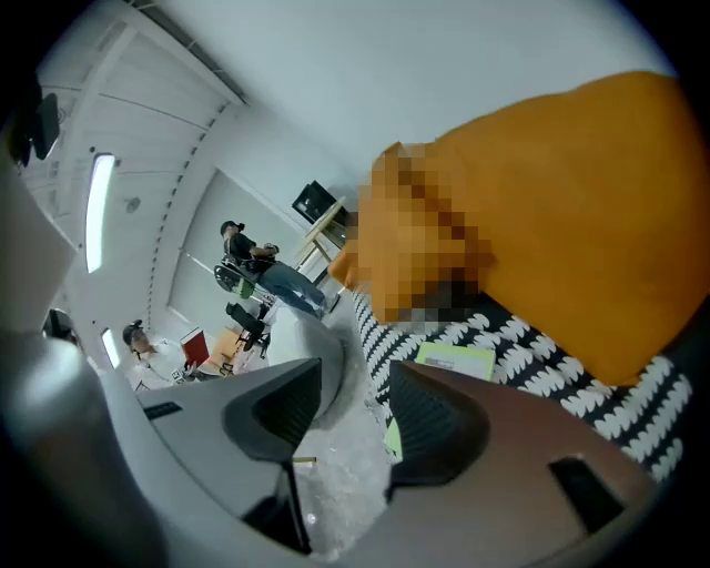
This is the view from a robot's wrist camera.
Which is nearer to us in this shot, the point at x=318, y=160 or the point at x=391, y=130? The point at x=391, y=130
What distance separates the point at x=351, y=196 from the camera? 2.35 m
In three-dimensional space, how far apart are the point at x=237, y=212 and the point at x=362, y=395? 3.12 m
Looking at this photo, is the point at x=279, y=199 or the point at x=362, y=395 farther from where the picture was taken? The point at x=279, y=199
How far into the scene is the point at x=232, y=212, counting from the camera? 2.34 m
